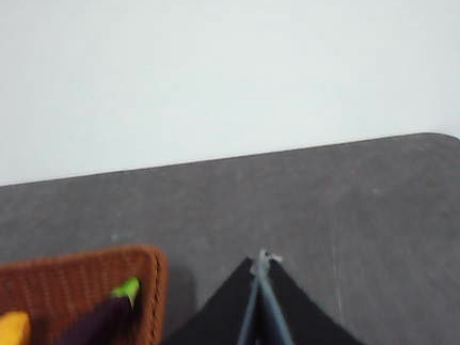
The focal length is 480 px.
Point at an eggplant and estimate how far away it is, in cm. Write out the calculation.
Pixel: (96, 328)
Edges: (87, 313), (109, 341)
Size in pixels = √((109 - 87)² + (341 - 313)²) = 36 px
Actual size ≈ 3.1 cm
Depth = focal length · actual size / size in pixels = 480 · 3.1 / 36 = 41.3 cm
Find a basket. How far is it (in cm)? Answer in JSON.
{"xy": [56, 288], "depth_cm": 47.2}
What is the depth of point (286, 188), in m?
0.690
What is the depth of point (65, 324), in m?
0.473
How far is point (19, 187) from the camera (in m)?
0.741
